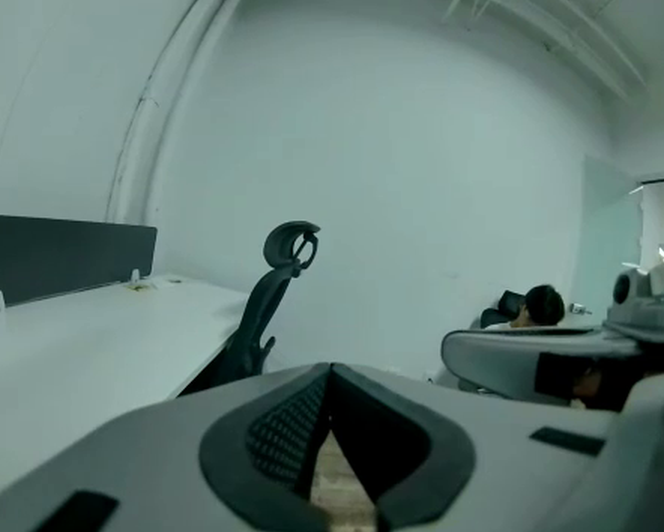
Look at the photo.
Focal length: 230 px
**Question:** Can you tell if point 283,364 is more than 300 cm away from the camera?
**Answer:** no

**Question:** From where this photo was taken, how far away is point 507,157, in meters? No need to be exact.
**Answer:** about 1.24 m

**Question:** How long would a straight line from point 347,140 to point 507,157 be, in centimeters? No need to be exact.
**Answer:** about 112 cm

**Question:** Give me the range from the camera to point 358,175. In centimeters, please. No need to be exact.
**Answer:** about 120 cm

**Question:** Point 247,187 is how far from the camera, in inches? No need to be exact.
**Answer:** about 45 in

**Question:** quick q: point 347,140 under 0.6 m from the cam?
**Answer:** no

